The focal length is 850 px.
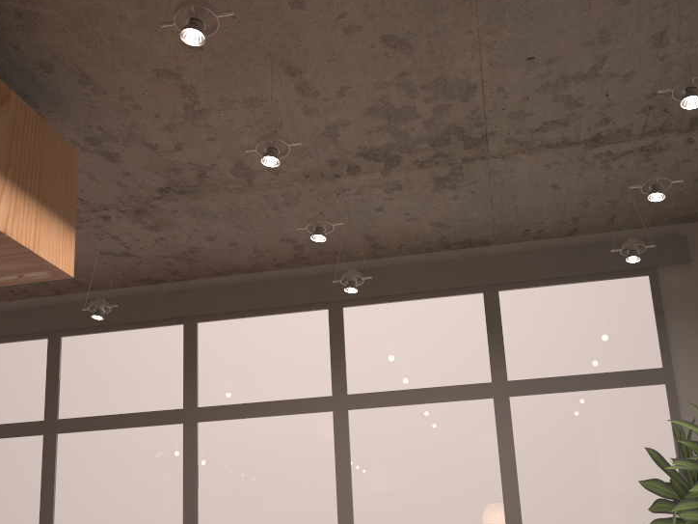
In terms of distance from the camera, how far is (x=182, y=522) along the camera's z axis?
17.6ft

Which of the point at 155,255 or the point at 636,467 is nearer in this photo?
the point at 636,467

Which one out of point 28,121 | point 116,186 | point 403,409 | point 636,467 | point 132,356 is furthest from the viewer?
point 132,356

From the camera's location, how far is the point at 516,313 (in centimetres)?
541

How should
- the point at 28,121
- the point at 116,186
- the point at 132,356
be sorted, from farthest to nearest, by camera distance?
the point at 132,356
the point at 116,186
the point at 28,121

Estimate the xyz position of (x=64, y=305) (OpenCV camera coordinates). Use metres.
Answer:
(-2.02, 0.31, 6.00)

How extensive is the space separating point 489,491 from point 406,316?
4.04ft

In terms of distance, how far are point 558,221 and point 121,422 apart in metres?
3.14

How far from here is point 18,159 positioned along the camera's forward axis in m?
3.21

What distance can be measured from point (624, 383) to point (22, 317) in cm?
411

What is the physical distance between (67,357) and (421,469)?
2602 mm

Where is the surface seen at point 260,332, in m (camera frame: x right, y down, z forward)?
(-0.59, 0.47, 5.70)

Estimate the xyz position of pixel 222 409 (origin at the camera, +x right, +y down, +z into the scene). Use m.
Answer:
(-0.84, 0.98, 5.56)

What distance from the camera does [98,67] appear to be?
3.49 meters

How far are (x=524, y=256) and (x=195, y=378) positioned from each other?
7.60 ft

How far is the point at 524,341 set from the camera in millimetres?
5337

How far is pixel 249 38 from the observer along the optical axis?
336cm

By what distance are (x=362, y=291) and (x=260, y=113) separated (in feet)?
6.51

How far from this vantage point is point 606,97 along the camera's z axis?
3.93 metres

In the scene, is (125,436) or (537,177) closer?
(537,177)

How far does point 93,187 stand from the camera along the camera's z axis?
4.50m

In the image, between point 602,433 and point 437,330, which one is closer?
point 602,433

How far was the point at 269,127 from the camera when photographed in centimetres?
401
